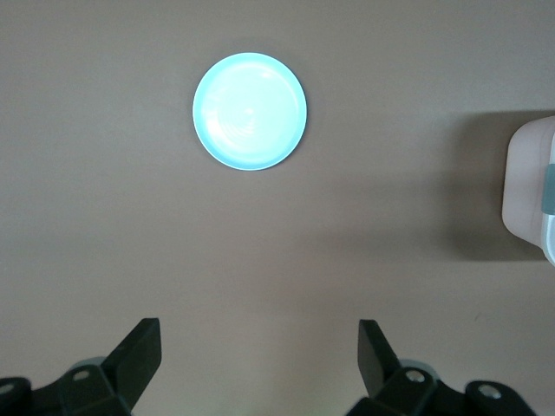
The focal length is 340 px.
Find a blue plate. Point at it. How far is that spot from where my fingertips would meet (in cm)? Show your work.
Where the fingertips would meet: at (259, 338), depth ≈ 16.4 cm
Blue plate: at (249, 104), depth ≈ 55.6 cm
Forward = object depth − fingertip depth = 55.6 − 16.4 = 39.2 cm
Right of the fingertips ≈ -4.1 cm
Down from the fingertips ≈ -24.0 cm
Distance = √(forward² + right² + down²) = √(39.2² + (-4.1)² + (-24.0)²) = 46.1 cm
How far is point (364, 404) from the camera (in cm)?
8.6
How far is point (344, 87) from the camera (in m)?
0.551
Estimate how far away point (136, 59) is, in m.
0.550
